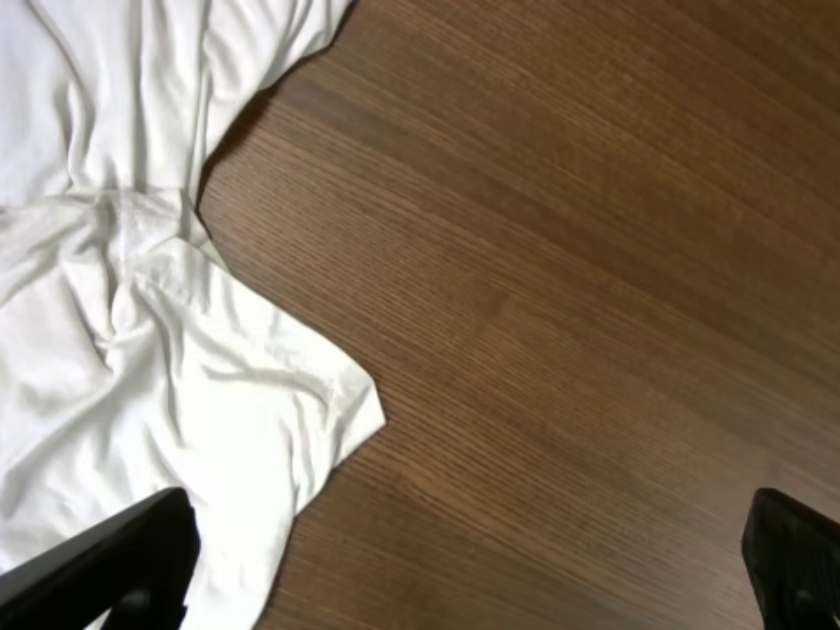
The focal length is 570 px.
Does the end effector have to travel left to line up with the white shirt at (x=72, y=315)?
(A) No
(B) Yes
(B) Yes
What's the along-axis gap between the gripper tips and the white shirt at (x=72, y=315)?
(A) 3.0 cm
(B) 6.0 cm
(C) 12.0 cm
(C) 12.0 cm
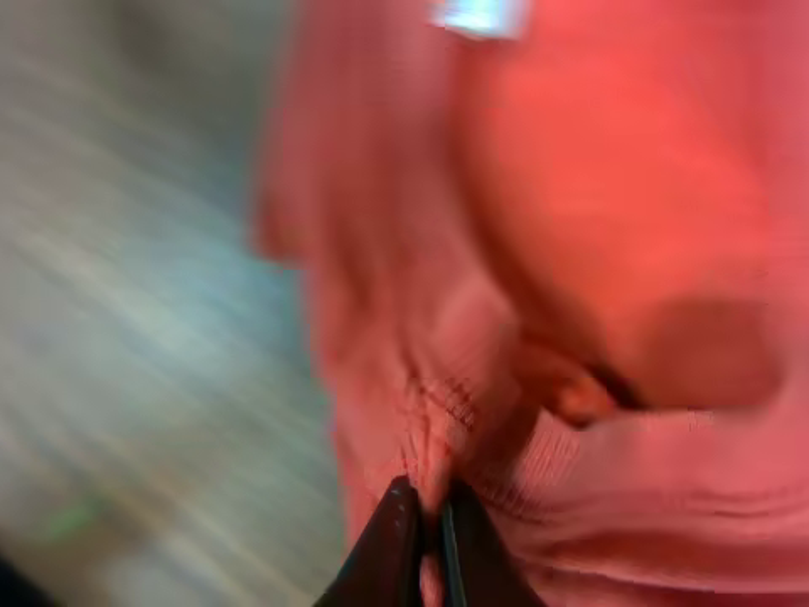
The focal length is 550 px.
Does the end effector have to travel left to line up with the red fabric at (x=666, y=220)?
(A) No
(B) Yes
(A) No
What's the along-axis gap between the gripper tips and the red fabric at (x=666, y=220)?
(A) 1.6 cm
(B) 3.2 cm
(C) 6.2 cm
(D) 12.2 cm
(C) 6.2 cm
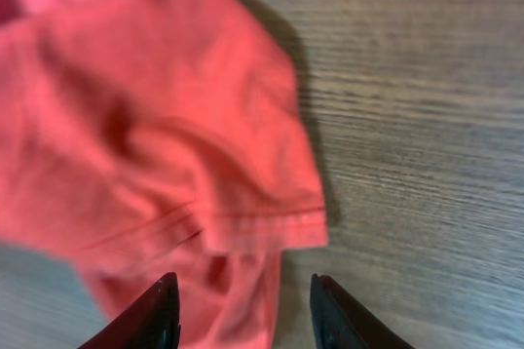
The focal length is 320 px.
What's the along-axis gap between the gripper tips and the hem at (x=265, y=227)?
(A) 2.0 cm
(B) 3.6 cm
(B) 3.6 cm
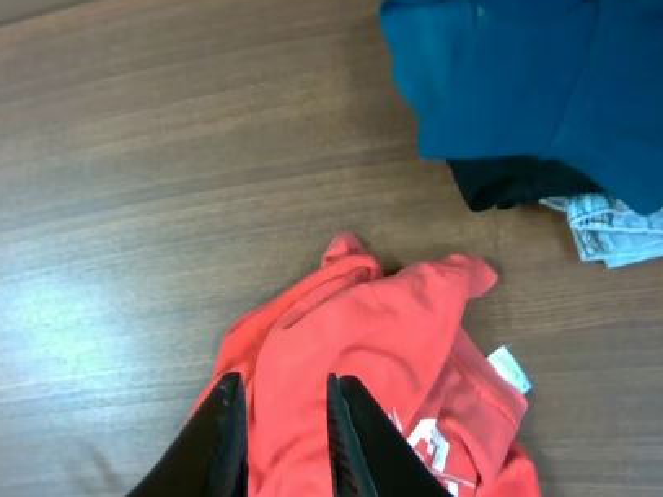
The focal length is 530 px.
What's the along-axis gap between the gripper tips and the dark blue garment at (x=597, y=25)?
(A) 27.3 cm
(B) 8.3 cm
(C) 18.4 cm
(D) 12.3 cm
(A) 27.3 cm
